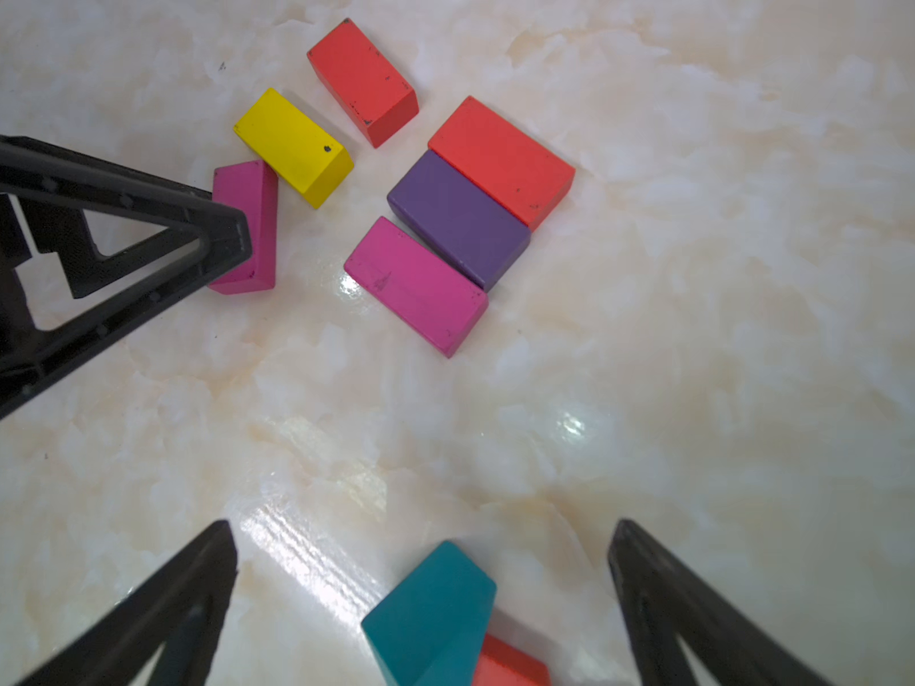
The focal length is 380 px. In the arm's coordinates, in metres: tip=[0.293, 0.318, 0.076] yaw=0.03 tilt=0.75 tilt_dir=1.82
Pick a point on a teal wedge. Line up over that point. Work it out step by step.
Teal wedge: pixel (432, 612)
Spot straight below the gripper: (454, 507)
Offset right in the image ≈ -0.006 m
Offset up in the image ≈ -0.029 m
Image right, in the arm's axes = (cos(yaw), sin(yaw)) = (cos(0.03), sin(0.03)) = (1.000, 0.030)
Image up, in the arm's axes = (-sin(yaw), cos(yaw)) = (-0.030, 1.000)
Move = offset right × image right + offset up × image up = -0.006 × (1.000, 0.030) + (-0.029) × (-0.030, 1.000) = (-0.005, -0.029) m
New position = tip + move = (0.293, 0.318) + (-0.005, -0.029) = (0.288, 0.289) m
Distance to move = √((-0.005)² + (-0.029)²) = 0.029 m
Lined up already (within 0.02 m)? 0.029 ≥ 0.02, so no
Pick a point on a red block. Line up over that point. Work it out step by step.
Red block: pixel (508, 661)
Spot straight below the gripper: (454, 507)
Offset right in the image ≈ 0.019 m
Offset up in the image ≈ -0.044 m
Image right, in the arm's axes = (cos(yaw), sin(yaw)) = (cos(0.03), sin(0.03)) = (1.000, 0.030)
Image up, in the arm's axes = (-sin(yaw), cos(yaw)) = (-0.030, 1.000)
Move = offset right × image right + offset up × image up = 0.019 × (1.000, 0.030) + (-0.044) × (-0.030, 1.000) = (0.020, -0.043) m
New position = tip + move = (0.293, 0.318) + (0.020, -0.043) = (0.313, 0.275) m
Distance to move = √(0.020² + (-0.043)²) = 0.047 m
Lined up already (within 0.02 m)? 0.047 ≥ 0.02, so no
